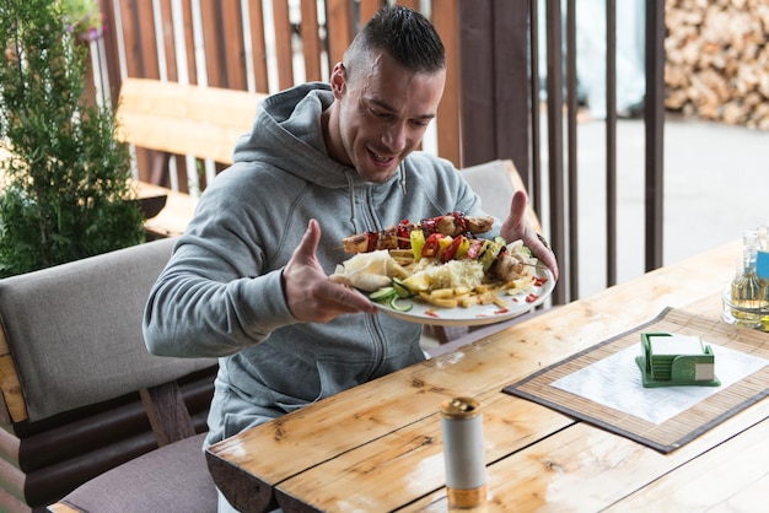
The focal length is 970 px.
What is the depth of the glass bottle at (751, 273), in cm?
188.1
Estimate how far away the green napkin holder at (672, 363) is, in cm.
161.2
